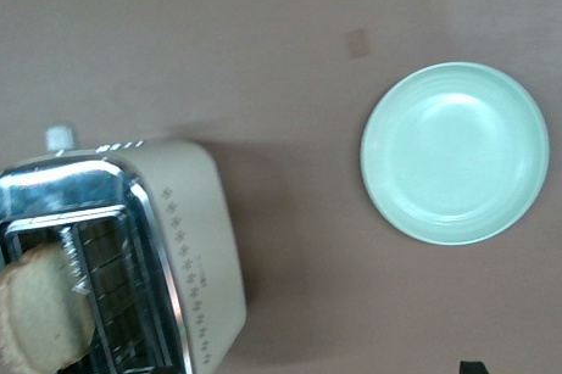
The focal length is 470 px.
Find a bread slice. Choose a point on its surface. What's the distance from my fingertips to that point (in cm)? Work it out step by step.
Where the fingertips would meet: at (322, 373), depth ≈ 16.4 cm
Bread slice: at (38, 313), depth ≈ 37.4 cm
Ahead = object depth - fingertip depth = 37.4 - 16.4 = 21.0 cm
Right of the fingertips ≈ -24.1 cm
Down from the fingertips ≈ 3.3 cm
Straight-line distance = sqrt(ahead^2 + right^2 + down^2) = sqrt(21.0^2 + (-24.1)^2 + 3.3^2) = 32.1 cm
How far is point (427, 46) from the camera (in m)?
0.517
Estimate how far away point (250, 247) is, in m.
0.569
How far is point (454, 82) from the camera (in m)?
0.509
